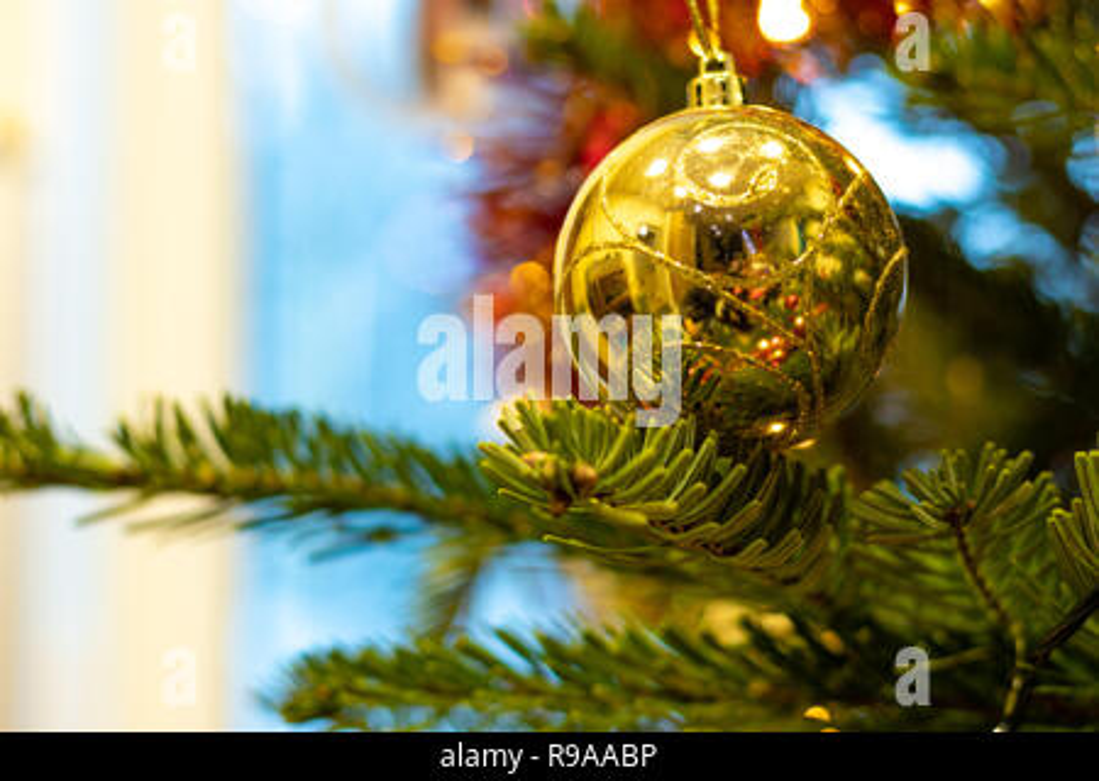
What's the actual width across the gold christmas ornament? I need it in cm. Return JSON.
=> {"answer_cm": 5.8}
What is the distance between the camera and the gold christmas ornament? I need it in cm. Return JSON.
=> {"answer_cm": 28.7}
